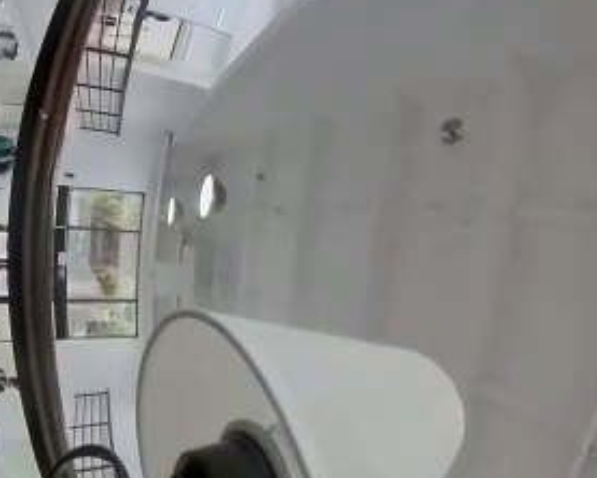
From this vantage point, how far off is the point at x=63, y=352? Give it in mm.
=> 4958 mm
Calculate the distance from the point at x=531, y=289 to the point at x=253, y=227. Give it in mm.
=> 3905 mm
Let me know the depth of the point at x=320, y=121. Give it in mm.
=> 4140 mm
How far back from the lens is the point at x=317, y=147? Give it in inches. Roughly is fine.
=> 164 in
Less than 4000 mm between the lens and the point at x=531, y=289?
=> yep
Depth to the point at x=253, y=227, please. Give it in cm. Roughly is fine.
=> 507 cm
